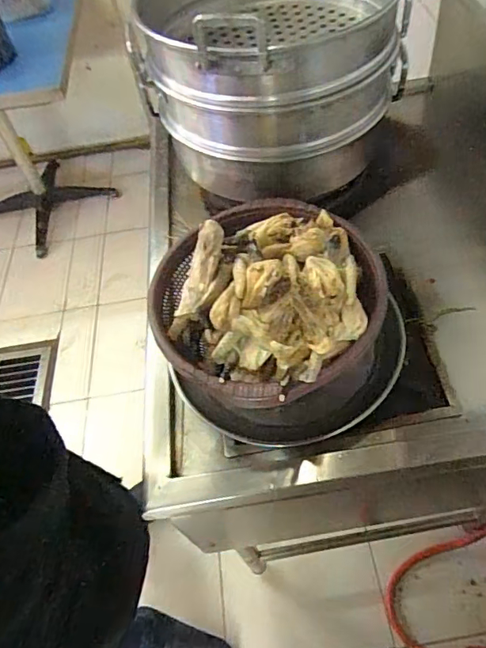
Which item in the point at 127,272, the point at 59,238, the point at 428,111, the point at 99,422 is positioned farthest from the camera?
the point at 59,238

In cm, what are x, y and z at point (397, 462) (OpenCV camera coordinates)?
(20.0, 17.8, 61.4)

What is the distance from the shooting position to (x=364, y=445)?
0.632 m

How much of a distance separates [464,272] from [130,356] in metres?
1.258

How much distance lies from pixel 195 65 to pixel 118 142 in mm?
2109

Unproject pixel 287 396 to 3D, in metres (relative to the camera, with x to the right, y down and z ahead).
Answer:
(0.051, 0.082, 0.547)

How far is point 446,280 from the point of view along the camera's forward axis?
88.4cm

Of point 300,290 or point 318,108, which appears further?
point 318,108

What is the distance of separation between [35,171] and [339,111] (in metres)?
2.093

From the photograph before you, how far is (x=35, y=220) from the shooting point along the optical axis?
2352 mm

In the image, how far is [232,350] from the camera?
0.579 m

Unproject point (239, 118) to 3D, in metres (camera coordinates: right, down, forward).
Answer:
(-0.005, -0.305, 0.693)

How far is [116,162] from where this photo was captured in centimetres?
262.3

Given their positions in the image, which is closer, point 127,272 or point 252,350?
point 252,350

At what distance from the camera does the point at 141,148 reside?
2.518 meters

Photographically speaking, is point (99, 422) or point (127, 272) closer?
point (99, 422)

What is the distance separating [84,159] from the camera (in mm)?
2669

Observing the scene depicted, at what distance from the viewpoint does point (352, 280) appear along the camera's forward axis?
585mm

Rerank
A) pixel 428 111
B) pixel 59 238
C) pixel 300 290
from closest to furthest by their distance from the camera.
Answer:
pixel 300 290, pixel 428 111, pixel 59 238

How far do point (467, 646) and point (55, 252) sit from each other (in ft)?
6.822

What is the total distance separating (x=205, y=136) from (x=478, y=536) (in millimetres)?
1153

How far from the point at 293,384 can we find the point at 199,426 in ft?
0.697

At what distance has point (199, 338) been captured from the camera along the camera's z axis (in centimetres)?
68.8
